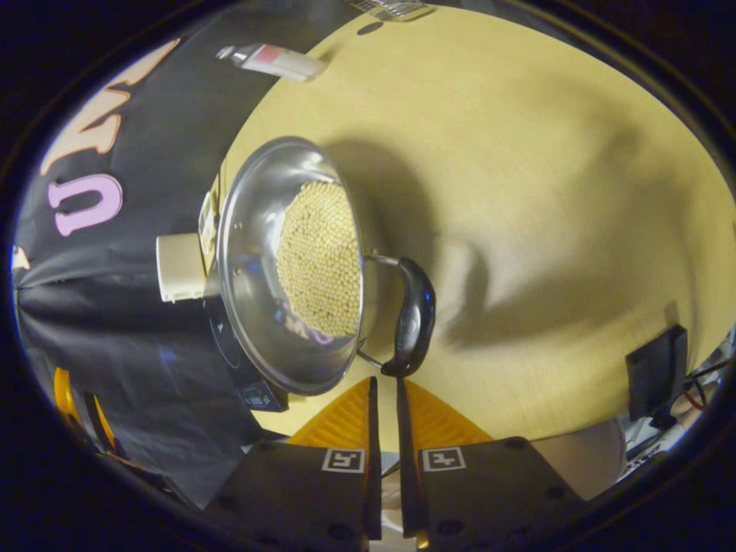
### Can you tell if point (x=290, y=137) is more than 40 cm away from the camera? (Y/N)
N.

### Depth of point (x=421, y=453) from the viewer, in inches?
2.3

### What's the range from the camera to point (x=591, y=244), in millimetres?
108

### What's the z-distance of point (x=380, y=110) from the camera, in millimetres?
204

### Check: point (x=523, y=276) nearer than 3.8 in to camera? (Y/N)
N.

